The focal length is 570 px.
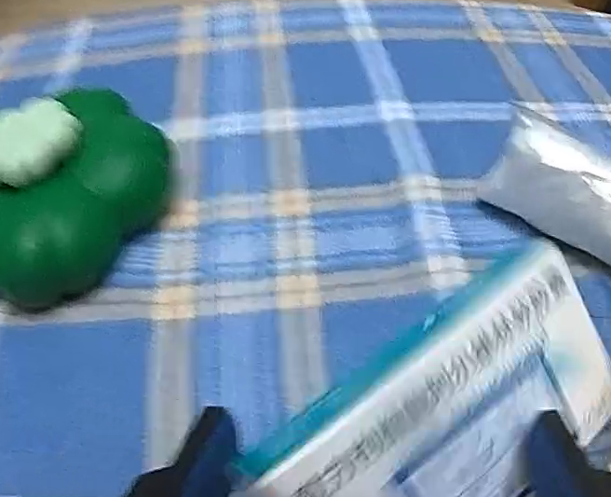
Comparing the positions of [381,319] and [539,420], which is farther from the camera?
[381,319]

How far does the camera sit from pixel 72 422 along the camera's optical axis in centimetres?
14.8

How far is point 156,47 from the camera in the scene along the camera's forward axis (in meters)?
0.271

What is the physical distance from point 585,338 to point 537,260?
24 mm

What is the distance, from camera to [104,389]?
154 millimetres

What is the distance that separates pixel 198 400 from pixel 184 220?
2.65 inches

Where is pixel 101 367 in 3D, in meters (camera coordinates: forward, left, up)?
(0.159, 0.061, -0.034)

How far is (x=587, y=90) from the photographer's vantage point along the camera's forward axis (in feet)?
0.807

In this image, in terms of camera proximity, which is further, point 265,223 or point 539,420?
point 265,223

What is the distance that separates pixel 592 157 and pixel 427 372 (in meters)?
0.108

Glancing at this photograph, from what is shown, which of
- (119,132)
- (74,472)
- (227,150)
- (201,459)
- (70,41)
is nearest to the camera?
(201,459)

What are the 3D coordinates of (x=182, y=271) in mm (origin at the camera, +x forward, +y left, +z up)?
(180, 40, -7)

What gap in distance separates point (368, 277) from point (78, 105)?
123 mm

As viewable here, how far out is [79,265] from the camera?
0.166 metres

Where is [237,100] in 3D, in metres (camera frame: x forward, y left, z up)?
(0.238, 0.030, 0.063)

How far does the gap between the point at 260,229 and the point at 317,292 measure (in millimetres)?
32

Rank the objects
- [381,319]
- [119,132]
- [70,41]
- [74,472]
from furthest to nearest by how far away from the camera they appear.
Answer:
[70,41] → [119,132] → [381,319] → [74,472]

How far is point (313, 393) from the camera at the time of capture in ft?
0.500

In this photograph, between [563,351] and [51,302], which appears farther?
[51,302]

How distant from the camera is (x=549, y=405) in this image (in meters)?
0.116

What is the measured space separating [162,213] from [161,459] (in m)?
0.088

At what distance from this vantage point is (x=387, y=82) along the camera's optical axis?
245 mm

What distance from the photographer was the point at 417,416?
0.345ft
